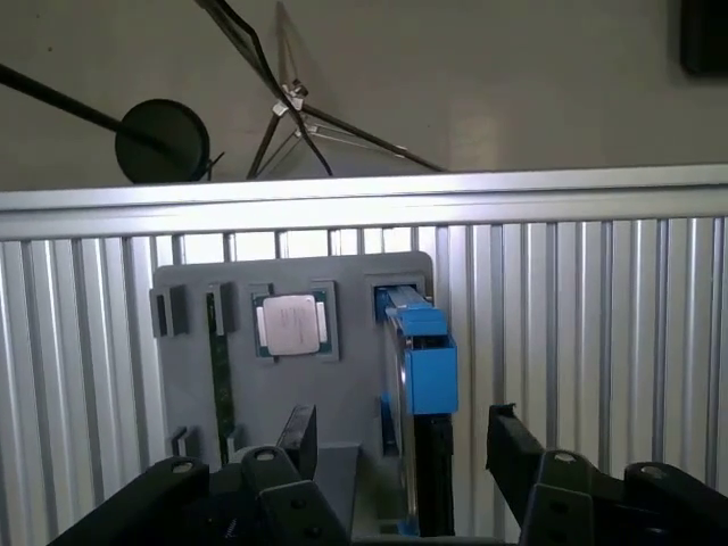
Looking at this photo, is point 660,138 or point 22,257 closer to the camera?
point 22,257

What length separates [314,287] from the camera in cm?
32.6

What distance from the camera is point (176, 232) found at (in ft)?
1.107

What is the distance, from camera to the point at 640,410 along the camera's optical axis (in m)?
0.339

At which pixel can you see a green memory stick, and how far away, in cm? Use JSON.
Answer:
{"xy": [218, 364], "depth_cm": 32.3}

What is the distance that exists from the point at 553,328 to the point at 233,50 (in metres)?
1.105

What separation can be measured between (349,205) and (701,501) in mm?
273

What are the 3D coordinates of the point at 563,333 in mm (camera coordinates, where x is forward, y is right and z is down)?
(339, 151, 41)

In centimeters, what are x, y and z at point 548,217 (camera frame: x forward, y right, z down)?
(33.7, 13.9, -4.6)

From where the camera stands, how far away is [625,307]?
339mm

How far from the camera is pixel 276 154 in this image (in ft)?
3.664

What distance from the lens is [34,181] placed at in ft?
3.774

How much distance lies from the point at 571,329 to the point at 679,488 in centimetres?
25.3

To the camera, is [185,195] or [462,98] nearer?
[185,195]

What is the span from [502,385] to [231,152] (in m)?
0.988

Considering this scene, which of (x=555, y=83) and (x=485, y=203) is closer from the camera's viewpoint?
(x=485, y=203)

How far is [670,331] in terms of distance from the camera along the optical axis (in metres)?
0.338

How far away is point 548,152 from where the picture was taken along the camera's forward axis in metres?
1.123

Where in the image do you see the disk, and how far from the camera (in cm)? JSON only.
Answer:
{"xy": [420, 377], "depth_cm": 17.9}
